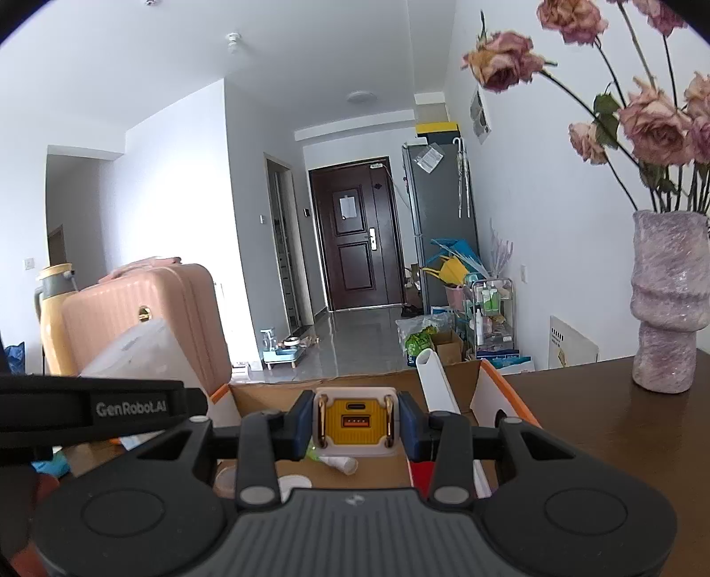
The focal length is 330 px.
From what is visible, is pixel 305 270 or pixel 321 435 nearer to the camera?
pixel 321 435

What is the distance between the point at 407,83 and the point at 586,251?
3.08m

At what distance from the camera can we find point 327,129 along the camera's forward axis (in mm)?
3985

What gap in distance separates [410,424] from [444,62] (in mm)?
3296

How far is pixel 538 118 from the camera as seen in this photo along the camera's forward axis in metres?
0.98

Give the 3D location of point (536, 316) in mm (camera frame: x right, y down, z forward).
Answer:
(886, -20, 1460)

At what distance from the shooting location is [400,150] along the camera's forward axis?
417.6 centimetres

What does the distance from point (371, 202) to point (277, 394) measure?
4.46 meters

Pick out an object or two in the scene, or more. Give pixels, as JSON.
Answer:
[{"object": "vase", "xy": [668, 302]}, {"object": "rough brown cardboard box", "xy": [355, 386]}]

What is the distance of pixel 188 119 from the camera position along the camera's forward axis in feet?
7.84

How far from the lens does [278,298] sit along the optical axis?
3.40 meters

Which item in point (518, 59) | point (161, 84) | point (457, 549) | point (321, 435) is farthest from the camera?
point (161, 84)

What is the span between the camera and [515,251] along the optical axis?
5.538 ft

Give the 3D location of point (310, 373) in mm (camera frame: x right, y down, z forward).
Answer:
(-378, 439, 2712)

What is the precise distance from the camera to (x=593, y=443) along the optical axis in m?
0.27

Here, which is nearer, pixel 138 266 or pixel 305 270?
pixel 138 266

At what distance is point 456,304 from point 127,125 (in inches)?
148.55

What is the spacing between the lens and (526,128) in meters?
1.15
